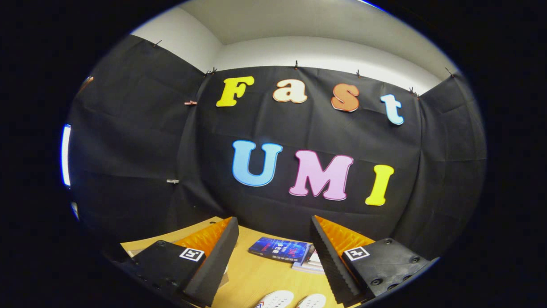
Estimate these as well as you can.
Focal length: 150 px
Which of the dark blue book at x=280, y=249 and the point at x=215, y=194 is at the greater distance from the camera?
point at x=215, y=194

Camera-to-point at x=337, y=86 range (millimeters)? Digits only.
884

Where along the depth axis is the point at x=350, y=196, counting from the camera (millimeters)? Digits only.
766

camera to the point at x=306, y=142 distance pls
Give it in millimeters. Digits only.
881

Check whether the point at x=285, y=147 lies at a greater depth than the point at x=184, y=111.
no

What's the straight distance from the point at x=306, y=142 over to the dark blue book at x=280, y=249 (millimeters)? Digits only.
701

